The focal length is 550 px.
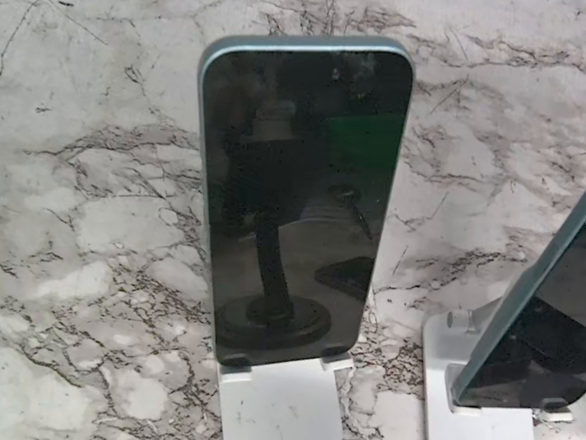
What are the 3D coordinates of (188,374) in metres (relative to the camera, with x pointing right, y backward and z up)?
(-0.057, -0.299, -0.081)

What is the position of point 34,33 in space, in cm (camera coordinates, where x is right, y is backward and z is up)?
(-16.0, -36.6, 10.6)

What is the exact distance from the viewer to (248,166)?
19.3 cm

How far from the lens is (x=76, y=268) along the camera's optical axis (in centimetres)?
31.3

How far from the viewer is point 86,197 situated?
0.330 meters

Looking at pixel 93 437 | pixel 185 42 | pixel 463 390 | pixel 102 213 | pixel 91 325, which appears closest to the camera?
pixel 463 390

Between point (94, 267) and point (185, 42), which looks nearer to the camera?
point (94, 267)

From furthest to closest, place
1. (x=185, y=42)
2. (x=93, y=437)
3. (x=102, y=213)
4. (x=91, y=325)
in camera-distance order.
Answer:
(x=185, y=42)
(x=102, y=213)
(x=91, y=325)
(x=93, y=437)

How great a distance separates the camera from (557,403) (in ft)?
0.905

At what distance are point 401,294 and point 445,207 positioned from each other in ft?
0.218

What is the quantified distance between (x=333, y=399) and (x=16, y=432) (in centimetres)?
16.7

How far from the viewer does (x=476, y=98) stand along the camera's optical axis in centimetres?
40.0

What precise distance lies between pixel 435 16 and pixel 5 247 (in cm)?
32.4

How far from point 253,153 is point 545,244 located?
254 millimetres

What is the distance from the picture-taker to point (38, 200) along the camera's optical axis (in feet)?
1.066

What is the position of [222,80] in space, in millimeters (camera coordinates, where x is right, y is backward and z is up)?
(-21, -174, 38)

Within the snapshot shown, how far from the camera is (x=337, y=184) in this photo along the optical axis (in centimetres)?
20.6

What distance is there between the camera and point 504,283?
349 mm

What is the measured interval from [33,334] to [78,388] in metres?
0.037

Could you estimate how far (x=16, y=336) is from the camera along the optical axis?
29.4 centimetres

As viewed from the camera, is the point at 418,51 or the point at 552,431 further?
the point at 418,51

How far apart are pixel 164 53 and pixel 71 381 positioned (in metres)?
0.202
